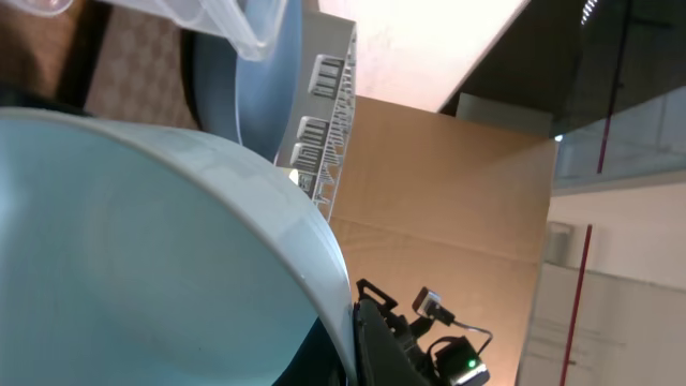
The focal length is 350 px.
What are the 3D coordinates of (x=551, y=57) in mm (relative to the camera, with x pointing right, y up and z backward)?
(578, 384, -971)

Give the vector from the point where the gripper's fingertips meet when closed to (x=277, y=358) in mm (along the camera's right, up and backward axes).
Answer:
(-25, -29, -37)

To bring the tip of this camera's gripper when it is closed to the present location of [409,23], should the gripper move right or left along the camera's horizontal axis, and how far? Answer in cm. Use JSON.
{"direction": "right", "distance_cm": 13.9}

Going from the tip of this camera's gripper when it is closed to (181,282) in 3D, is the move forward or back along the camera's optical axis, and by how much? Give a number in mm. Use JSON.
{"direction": "forward", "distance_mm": 33}

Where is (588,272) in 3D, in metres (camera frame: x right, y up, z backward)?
(2.111, -0.688, -2.996)

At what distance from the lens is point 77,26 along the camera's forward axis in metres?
0.176

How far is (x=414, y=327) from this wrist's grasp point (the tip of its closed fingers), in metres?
0.466

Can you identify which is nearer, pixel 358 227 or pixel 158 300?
pixel 158 300

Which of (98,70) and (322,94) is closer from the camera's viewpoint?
(98,70)

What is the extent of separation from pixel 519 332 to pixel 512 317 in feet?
0.181

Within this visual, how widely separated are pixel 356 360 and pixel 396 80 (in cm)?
104.9

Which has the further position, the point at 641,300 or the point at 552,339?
the point at 552,339

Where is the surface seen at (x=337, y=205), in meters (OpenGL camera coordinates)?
(-0.030, -0.039, -1.180)

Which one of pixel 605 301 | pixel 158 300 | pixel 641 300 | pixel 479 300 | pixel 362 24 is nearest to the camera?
pixel 158 300

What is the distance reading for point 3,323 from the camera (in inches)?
3.89

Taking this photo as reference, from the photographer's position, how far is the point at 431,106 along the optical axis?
1.201 meters

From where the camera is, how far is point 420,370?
0.527 metres

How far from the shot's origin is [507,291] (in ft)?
3.860

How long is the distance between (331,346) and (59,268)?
0.318ft

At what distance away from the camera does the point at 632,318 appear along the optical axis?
8.570 ft

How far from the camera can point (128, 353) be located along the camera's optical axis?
0.124 metres

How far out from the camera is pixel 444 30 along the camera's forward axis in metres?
0.761

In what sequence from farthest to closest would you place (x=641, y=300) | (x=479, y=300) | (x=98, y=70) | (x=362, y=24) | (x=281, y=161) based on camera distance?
(x=641, y=300) → (x=479, y=300) → (x=362, y=24) → (x=281, y=161) → (x=98, y=70)

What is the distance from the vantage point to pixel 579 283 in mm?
2936

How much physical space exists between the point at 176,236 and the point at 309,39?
1.498 ft

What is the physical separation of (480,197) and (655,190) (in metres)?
1.473

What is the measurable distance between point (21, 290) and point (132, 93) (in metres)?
0.161
